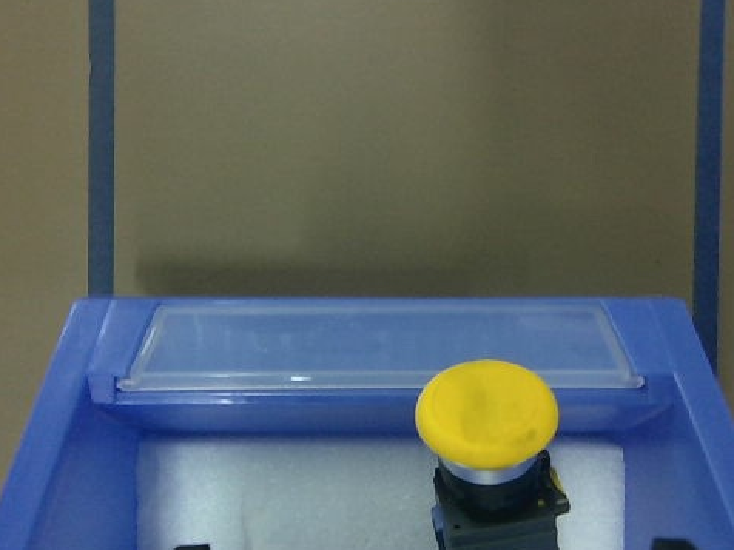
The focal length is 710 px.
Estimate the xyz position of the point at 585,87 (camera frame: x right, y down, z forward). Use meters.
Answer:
(0.086, -0.074, 0.286)

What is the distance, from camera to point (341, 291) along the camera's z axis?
0.28m

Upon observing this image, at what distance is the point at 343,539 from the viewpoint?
0.818ft

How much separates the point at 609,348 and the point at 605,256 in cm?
7.2

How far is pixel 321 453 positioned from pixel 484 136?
13.8 centimetres

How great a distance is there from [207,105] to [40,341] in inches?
4.47

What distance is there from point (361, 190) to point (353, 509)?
0.12 metres

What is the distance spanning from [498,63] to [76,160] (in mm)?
171

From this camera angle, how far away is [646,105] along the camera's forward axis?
28.6 centimetres

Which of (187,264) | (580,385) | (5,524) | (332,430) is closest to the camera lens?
(5,524)

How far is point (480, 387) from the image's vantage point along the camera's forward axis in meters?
0.20

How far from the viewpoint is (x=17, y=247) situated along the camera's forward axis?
0.926 feet

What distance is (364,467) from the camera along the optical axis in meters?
0.25

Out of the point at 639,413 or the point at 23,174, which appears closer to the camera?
the point at 639,413

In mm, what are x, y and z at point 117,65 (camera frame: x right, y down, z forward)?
(-98, -82, 285)

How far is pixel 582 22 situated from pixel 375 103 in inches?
3.46

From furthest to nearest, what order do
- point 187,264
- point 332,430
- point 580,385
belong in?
1. point 187,264
2. point 332,430
3. point 580,385

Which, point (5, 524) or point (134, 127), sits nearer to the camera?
point (5, 524)

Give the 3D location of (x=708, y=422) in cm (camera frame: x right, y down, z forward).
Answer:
(9.7, 4.2, 20.1)

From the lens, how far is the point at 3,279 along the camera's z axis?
0.28 metres

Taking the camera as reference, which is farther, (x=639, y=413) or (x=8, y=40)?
(x=8, y=40)

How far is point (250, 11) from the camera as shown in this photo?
0.29 metres

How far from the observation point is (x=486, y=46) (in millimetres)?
286
